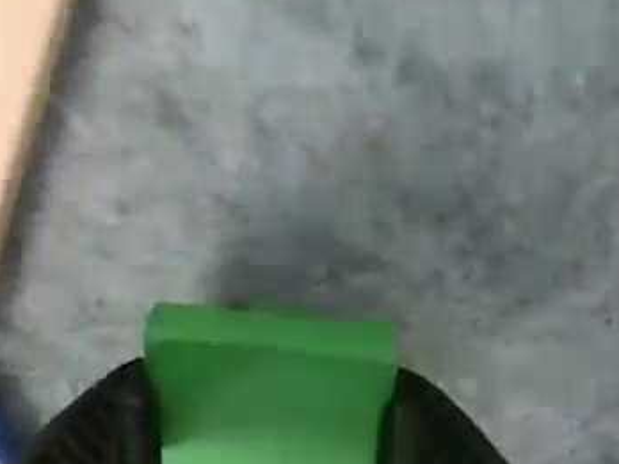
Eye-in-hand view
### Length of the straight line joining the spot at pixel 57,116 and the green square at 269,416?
55 millimetres

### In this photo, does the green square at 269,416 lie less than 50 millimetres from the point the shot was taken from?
nope

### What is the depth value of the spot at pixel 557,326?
132 millimetres

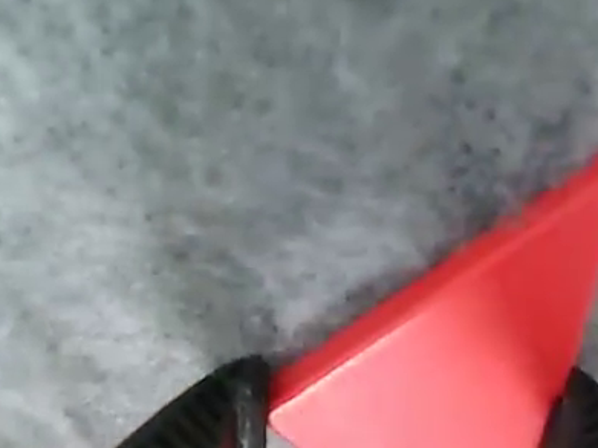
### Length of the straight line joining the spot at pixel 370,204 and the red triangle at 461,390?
35 millimetres

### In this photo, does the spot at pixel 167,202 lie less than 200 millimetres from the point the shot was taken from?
yep

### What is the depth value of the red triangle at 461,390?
110 millimetres

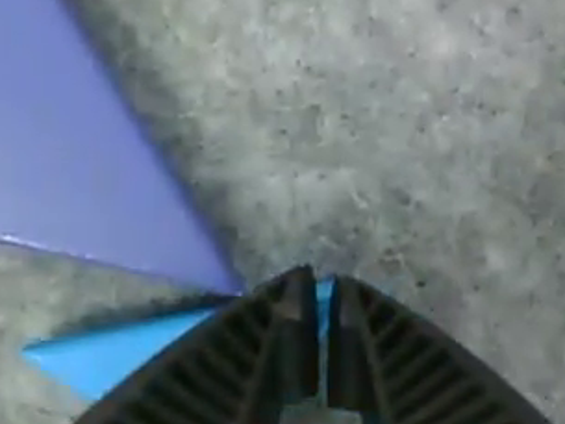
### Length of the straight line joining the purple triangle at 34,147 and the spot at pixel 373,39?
53 millimetres

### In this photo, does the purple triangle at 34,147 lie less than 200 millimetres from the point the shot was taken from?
yep

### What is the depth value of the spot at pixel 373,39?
131 millimetres

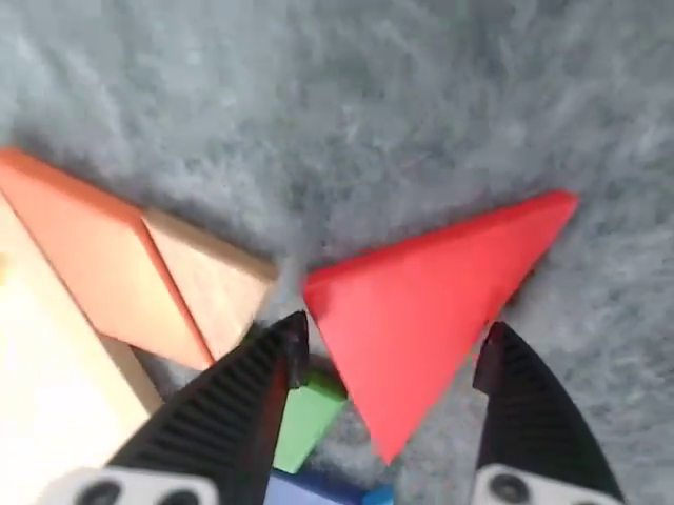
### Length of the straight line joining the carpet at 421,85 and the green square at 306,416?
98 millimetres

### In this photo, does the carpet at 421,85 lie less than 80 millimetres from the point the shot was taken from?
nope

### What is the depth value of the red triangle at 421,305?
124 millimetres

